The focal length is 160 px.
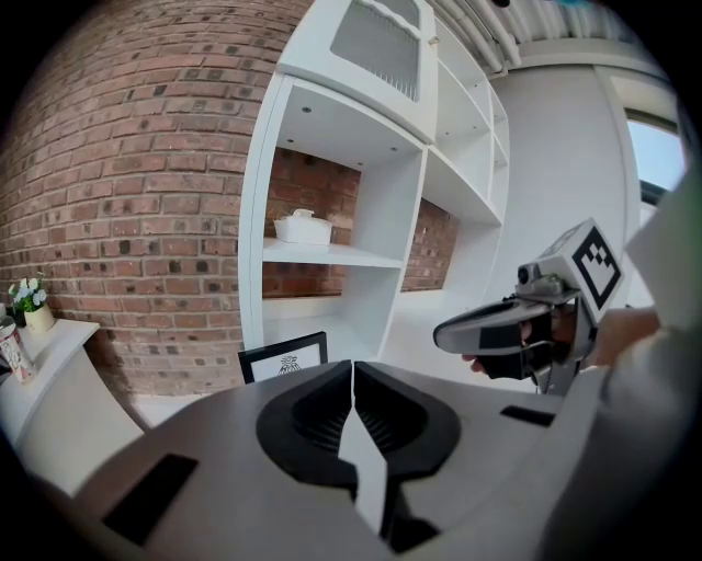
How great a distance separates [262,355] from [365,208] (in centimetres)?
41.8

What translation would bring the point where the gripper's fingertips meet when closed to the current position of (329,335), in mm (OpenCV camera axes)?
(-68, 108, 341)

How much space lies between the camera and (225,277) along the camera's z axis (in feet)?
1.41

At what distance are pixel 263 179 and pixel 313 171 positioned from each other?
0.37m

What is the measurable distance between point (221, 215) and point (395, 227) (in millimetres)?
465

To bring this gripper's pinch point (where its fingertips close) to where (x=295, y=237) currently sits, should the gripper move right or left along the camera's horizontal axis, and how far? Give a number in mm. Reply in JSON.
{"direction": "left", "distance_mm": 118}

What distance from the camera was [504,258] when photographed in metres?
0.67

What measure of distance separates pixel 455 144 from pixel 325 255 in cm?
79.4

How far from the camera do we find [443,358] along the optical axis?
0.43 meters

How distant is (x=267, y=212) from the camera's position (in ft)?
1.45

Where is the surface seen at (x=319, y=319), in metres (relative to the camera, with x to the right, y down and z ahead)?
(-0.101, 0.132, 0.523)

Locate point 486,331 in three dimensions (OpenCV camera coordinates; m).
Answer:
(0.113, 0.044, 0.113)

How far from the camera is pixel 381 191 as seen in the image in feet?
1.24

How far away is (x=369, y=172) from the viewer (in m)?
0.42

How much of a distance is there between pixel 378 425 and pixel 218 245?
1.769ft

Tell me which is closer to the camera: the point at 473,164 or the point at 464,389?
the point at 464,389

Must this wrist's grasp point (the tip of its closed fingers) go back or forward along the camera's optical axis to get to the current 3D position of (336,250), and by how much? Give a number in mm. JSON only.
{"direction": "forward", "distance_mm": 203}

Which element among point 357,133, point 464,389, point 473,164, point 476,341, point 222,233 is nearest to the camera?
point 464,389

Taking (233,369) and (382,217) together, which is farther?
(233,369)

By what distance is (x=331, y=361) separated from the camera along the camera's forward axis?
0.36 m

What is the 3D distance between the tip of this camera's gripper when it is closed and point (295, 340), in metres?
0.19

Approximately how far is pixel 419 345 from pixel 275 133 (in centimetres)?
60.5

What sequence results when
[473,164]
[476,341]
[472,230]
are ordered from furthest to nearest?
[472,230] → [473,164] → [476,341]

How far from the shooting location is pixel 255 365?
0.21 metres

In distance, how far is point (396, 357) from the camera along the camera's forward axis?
41.9 centimetres

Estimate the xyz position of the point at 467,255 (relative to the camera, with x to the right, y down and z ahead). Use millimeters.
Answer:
(651, -129, 808)

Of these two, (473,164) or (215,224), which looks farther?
(473,164)
